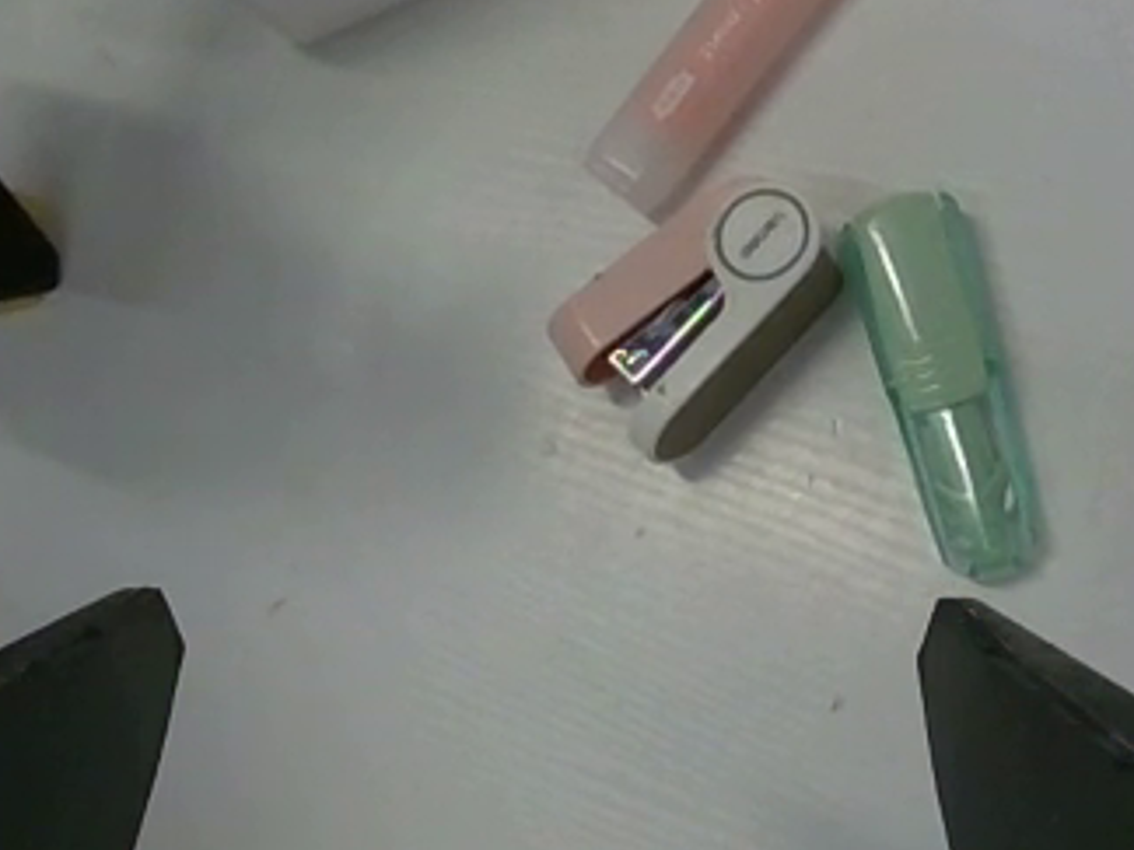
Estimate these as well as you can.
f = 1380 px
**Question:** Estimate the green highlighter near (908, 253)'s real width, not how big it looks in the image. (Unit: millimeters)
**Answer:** 24 millimeters

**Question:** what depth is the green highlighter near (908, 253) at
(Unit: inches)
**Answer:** 11.6 inches

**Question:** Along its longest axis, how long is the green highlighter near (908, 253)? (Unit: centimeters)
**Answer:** 8.5 centimeters

